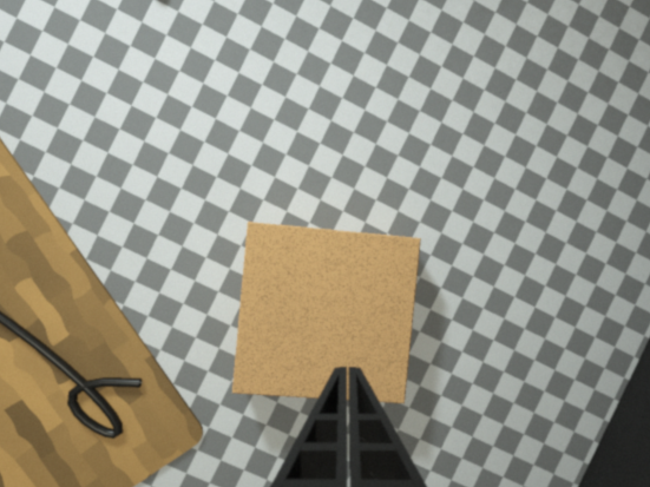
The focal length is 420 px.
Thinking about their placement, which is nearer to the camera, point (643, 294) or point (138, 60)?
point (138, 60)

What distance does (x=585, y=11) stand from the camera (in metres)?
0.284

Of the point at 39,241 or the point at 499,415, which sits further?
the point at 499,415

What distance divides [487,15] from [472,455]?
29.9cm

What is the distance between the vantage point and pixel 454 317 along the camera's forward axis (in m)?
0.285

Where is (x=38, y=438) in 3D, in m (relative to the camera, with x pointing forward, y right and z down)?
(0.268, -0.178, 0.121)

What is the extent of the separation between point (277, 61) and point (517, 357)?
0.837 ft

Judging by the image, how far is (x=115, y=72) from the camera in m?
0.267

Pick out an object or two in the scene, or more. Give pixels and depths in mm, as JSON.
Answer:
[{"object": "box", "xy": [325, 310], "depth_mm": 247}]

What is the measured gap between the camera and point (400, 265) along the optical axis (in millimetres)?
249

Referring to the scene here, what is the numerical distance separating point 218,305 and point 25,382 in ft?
0.413

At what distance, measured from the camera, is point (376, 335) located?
0.250 metres

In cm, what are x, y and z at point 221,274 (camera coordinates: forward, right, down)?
(27.5, -6.7, 2.0)

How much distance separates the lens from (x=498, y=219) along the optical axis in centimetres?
28.5

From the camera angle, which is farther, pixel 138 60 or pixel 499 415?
pixel 499 415

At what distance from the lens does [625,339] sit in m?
0.292

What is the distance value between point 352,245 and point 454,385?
12.6 centimetres

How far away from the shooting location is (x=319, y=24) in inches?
10.78
